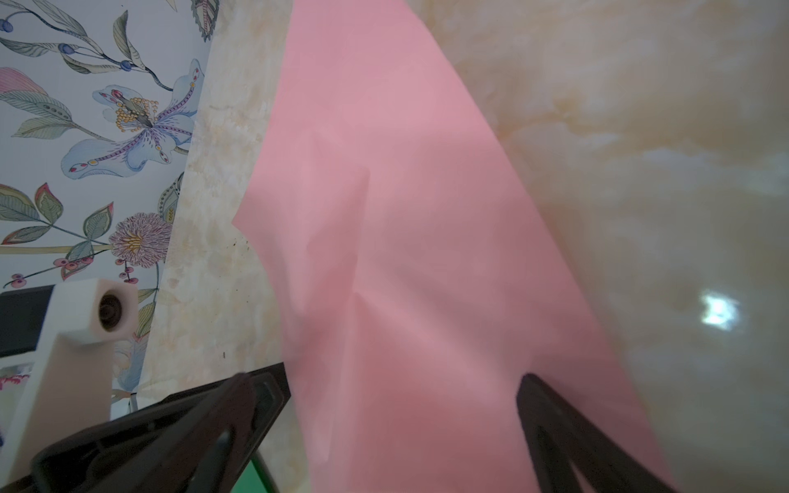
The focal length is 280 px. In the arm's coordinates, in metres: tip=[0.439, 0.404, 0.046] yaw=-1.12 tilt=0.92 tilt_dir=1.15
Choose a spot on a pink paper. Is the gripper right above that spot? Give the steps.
Pink paper: pixel (385, 213)
Where the gripper would land: (430, 376)
Offset right in the picture: about -0.017 m
Offset up in the picture: about 0.068 m
Picture right, in the arm's axes = (cos(yaw), sin(yaw)) = (cos(-1.12), sin(-1.12)) = (0.436, -0.900)
Picture up, in the arm's axes = (-sin(yaw), cos(yaw)) = (0.900, 0.436)
Move = offset right * picture right + offset up * picture up = -0.017 * (0.436, -0.900) + 0.068 * (0.900, 0.436) = (0.054, 0.045) m
Target = tip + move = (0.439, 0.404) + (0.054, 0.045) = (0.493, 0.449) m
Distance to move = sqrt(0.054^2 + 0.045^2) = 0.070 m
Lined up (within 0.02 m)? 0.070 >= 0.02, so no
